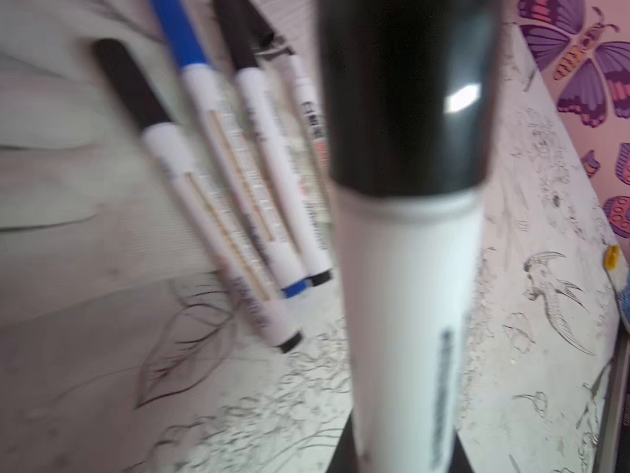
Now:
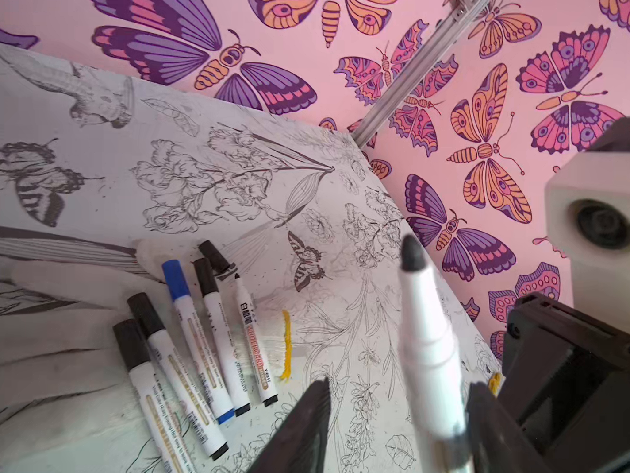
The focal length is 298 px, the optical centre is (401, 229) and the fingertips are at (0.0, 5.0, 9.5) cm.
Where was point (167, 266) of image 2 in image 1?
out of view
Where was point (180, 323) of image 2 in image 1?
[198, 117]
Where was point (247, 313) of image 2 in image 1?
[314, 121]
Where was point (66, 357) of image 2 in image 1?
out of view
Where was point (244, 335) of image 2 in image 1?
[313, 157]
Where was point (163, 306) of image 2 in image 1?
[162, 76]
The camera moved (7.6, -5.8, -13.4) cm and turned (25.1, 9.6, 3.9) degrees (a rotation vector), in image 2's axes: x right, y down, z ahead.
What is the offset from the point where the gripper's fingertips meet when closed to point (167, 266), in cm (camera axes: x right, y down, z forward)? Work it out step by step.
In image 1: out of view, so can't triangulate
Depth ≈ 26.6 cm
Right of the camera ≈ -20.8 cm
Down from the camera ≈ 3.1 cm
From the fingertips = (right, down, depth) - fingertips = (-20.8, 3.1, 26.6) - (0.0, 5.0, 9.5) = (-20.8, -1.9, 17.1) cm
If I closed now, would that point be between the fingertips? no
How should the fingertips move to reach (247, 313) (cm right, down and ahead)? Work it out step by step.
In image 1: (314, 121)
Lens distortion: small, but non-square pixels can throw off triangulation
Depth ≈ 29.7 cm
Right of the camera ≈ -15.3 cm
Down from the camera ≈ 7.9 cm
From the fingertips = (right, down, depth) - fingertips = (-15.3, 7.9, 29.7) - (0.0, 5.0, 9.5) = (-15.3, 2.9, 20.2) cm
If I closed now, would that point be between the fingertips? no
